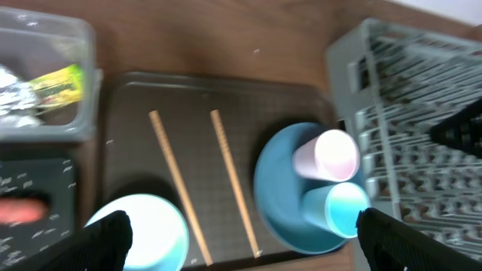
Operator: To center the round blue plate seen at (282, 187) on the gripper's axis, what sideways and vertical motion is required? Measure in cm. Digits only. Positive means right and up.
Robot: (+6.6, -18.7)
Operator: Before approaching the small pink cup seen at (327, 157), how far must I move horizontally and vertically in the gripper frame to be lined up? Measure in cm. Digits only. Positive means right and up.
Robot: (+13.1, -12.5)
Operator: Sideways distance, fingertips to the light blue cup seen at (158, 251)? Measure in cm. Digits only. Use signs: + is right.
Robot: -11.1
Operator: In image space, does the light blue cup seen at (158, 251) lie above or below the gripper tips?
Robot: below
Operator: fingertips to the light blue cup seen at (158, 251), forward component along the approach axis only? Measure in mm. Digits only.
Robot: 151
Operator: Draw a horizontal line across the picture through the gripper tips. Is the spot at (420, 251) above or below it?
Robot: below
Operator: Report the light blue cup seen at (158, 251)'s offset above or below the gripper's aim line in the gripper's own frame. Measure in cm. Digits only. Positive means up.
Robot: -20.8
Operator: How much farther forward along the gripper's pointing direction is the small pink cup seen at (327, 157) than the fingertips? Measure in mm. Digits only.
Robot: 255
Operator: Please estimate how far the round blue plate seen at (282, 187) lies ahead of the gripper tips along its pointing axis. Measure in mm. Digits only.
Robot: 260
